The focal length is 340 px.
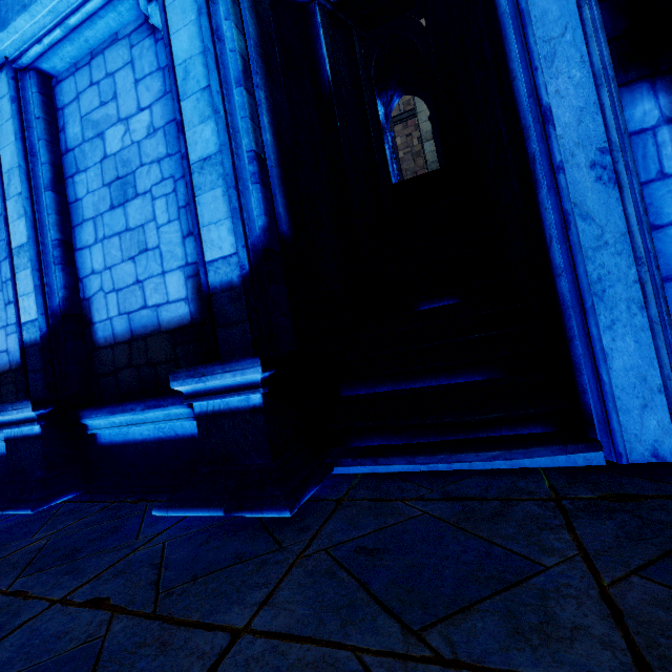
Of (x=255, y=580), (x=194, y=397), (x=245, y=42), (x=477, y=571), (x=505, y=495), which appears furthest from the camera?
(x=245, y=42)

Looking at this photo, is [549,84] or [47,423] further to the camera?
[47,423]

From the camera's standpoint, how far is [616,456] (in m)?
2.37

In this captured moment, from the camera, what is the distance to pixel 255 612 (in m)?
1.54

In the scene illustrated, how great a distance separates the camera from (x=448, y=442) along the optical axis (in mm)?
3025

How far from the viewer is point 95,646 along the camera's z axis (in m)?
1.50

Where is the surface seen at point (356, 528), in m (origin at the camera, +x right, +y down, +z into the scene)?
(0.13, 1.21, 2.11)

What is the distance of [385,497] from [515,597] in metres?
1.18

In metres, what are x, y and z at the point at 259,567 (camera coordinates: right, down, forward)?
(-0.43, 1.29, 1.88)

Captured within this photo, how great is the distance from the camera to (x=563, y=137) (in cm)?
246

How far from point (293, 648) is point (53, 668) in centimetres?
105

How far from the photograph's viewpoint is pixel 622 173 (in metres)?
2.32

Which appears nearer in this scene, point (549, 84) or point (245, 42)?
point (549, 84)

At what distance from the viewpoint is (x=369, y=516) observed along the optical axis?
7.35 feet

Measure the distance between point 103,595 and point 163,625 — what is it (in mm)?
592

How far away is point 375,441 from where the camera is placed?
132 inches

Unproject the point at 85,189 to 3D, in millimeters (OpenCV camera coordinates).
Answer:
(-3322, -1943, 4457)

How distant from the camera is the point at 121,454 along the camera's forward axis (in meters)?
3.99

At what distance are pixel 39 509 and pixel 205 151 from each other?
4069 mm

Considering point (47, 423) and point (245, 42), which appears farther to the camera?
point (47, 423)

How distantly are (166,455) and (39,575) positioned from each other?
154 cm

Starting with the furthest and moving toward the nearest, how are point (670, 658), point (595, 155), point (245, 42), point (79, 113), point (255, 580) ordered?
point (79, 113) → point (245, 42) → point (595, 155) → point (255, 580) → point (670, 658)

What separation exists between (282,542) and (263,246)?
2.45m
